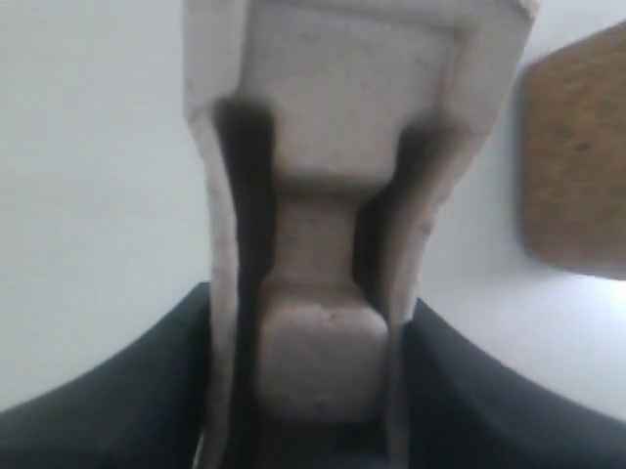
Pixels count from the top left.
Q: Please give distance of pixel [147, 145] from pixel [170, 107]. Measure in centimeters. Use a full sentence.
A: Going straight from pixel [147, 145] to pixel [170, 107] covers 2.7 centimetres.
Q: Please give distance of pixel [143, 100] from pixel [559, 152]. Measure in centimeters. Use a full sentence.
A: Going straight from pixel [143, 100] to pixel [559, 152] covers 26.9 centimetres.
Q: Please give distance of pixel [616, 213] from pixel [101, 118]. Measure in centimeters. Use a full sentence.
A: Going straight from pixel [616, 213] to pixel [101, 118] covers 30.7 centimetres.
